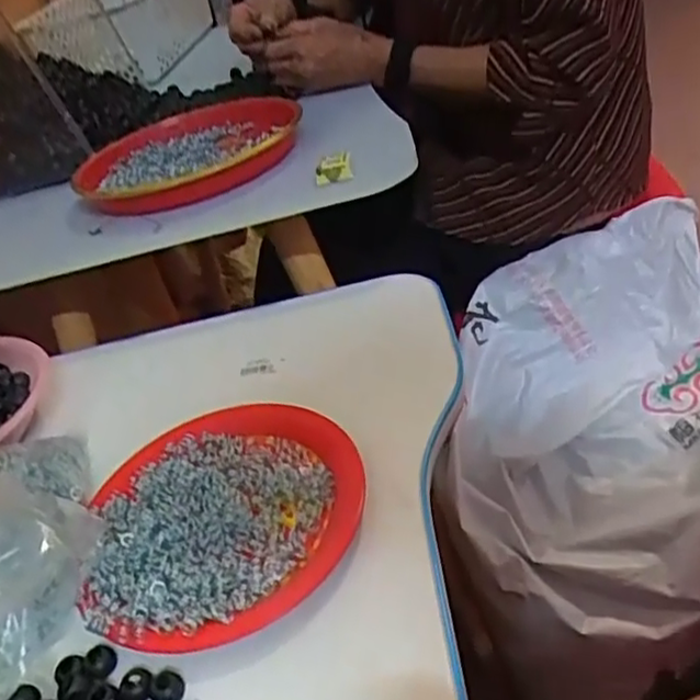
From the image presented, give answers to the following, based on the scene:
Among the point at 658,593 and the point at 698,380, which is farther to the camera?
the point at 698,380

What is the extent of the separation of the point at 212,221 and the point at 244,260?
109.2 cm

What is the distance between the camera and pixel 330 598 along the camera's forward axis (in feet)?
1.202

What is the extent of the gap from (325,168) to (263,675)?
373 mm

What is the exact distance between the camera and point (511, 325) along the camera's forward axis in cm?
87.1

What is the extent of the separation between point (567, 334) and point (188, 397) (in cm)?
50.7

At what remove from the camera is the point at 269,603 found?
0.358 meters

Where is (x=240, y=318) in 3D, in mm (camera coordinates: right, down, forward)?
(-85, -24, 569)

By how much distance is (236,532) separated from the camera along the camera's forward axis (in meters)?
0.395

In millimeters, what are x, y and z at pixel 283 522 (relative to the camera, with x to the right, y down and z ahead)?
(-36, 95, 399)

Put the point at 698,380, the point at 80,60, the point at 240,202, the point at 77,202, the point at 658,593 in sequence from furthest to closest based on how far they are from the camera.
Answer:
the point at 80,60, the point at 698,380, the point at 658,593, the point at 77,202, the point at 240,202

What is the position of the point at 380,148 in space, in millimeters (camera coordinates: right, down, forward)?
(25, -169, 611)

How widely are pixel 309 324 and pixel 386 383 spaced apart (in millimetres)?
77

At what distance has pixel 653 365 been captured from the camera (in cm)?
88.0

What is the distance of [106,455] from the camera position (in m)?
0.562

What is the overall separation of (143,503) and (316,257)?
1.107 ft

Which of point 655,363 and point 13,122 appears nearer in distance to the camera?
point 13,122

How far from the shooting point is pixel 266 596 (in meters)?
0.362

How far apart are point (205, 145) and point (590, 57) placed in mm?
389

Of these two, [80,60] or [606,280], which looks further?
[80,60]

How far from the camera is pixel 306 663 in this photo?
34.0 centimetres

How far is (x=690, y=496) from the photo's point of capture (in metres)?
0.754

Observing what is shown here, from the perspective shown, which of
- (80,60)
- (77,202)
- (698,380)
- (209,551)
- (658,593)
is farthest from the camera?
(80,60)
